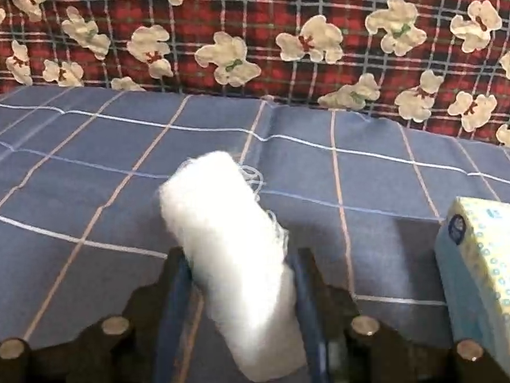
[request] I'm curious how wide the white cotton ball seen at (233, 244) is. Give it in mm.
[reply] 31
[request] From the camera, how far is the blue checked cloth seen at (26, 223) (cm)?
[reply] 22.3
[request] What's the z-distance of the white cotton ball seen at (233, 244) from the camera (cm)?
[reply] 10.9
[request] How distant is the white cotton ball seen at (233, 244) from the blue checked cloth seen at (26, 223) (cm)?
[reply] 19.2
